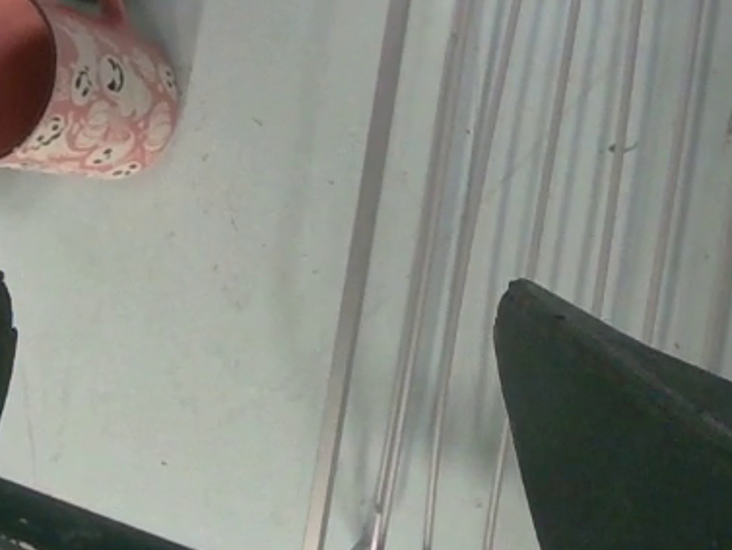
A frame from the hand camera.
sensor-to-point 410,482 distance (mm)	438
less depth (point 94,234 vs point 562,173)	point 562,173
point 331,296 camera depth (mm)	447
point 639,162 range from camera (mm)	400
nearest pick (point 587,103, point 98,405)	point 587,103
